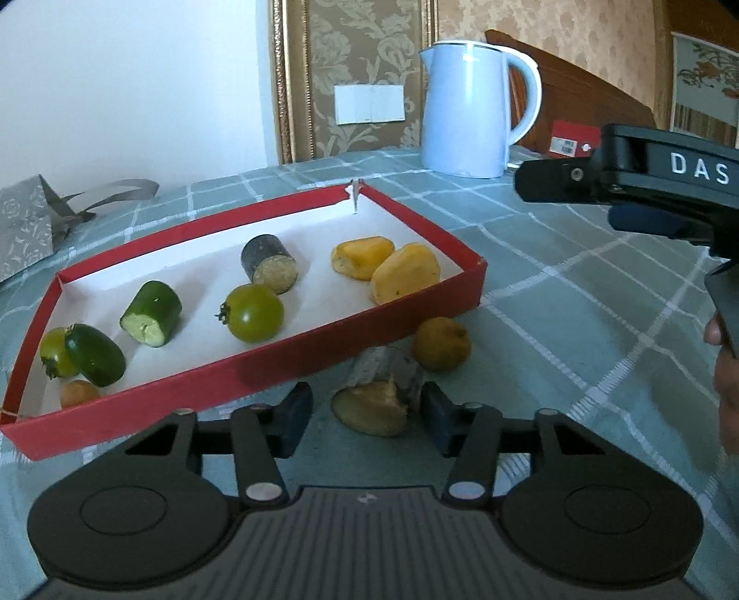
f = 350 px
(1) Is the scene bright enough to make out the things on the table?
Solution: Yes, the light is good enough to see the things on the table clearly.
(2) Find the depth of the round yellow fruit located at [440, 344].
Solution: roughly 6.7 inches
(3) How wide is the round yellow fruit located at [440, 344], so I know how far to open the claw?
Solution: roughly 1.2 inches
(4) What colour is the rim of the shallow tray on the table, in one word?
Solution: Red
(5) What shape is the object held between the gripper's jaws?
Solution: It is a short, stubby cylinder.
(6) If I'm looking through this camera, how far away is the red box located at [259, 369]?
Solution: roughly 6.3 inches
